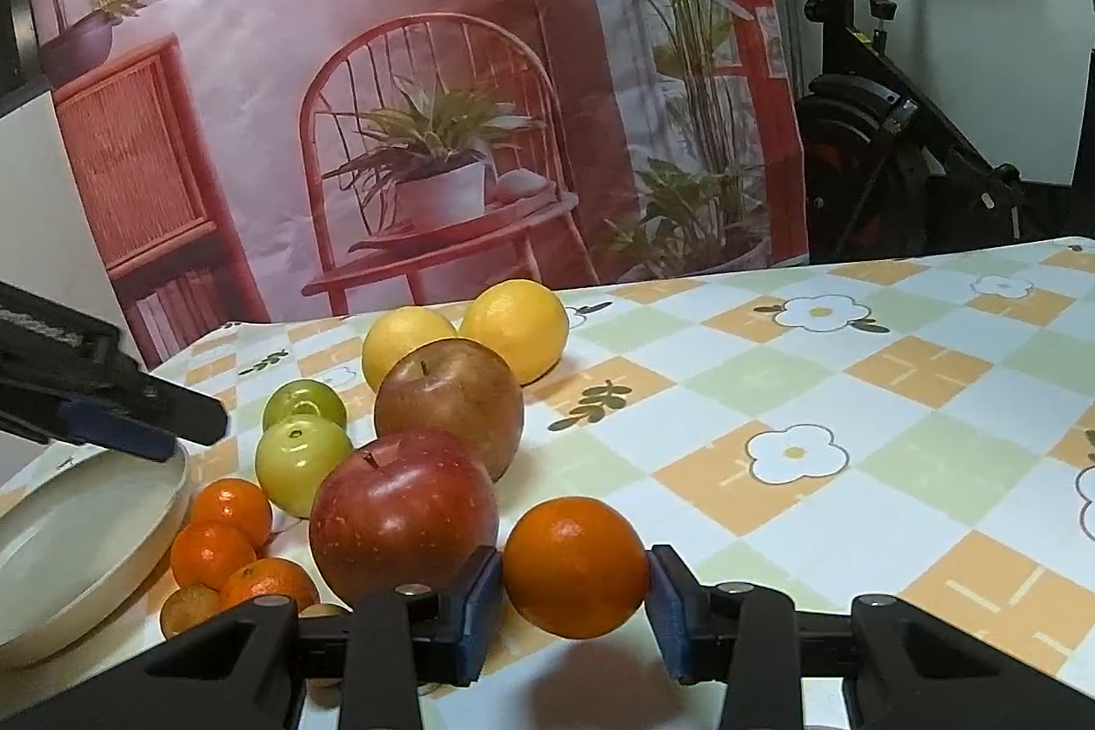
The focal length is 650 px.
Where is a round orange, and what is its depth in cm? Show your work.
Location: (575, 570)
Opposite edges: (522, 516), (626, 620)
Apparent size = √((626 - 522)² + (620 - 516)²) = 147 px
Physical size ≈ 3.1 cm
Depth = focal length × physical size / apparent size = 650 × 3.1 / 147 = 13.7 cm
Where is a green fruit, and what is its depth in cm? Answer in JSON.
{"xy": [300, 448], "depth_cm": 26.6}
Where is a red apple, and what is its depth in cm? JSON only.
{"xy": [406, 507], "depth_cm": 18.0}
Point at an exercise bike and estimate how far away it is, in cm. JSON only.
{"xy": [894, 181], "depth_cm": 111.0}
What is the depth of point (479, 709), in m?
0.173
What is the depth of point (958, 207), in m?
1.029
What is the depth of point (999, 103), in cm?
104.9
